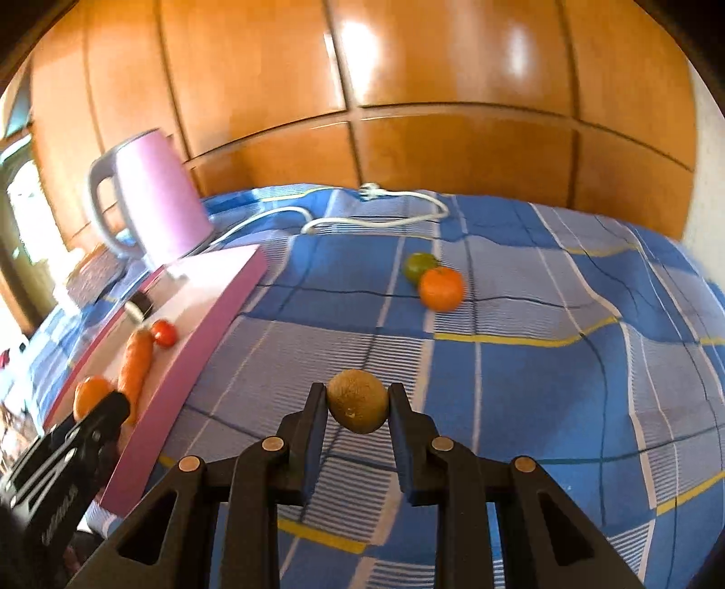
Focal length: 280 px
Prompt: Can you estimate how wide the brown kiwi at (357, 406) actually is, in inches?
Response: 1.0 in

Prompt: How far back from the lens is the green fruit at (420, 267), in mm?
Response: 243 mm

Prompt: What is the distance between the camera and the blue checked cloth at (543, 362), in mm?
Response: 168 mm

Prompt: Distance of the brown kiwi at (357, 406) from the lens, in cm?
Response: 10.7 cm

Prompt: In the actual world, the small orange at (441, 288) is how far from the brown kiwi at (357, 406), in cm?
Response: 13.8 cm

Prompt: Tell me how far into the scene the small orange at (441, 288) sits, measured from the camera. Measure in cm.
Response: 21.3 cm

